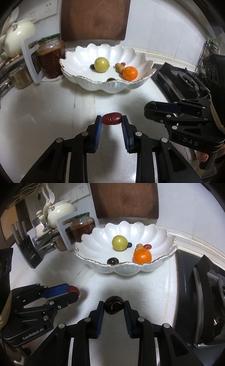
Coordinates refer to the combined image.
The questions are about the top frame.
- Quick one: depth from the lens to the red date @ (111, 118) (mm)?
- 119 millimeters
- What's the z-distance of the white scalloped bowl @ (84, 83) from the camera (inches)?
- 6.1 inches
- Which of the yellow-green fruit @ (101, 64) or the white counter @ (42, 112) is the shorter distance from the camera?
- the white counter
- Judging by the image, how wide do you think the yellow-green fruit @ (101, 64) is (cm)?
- 4.6 centimeters
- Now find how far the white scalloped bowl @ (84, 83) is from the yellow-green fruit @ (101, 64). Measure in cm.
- 11.6 centimeters
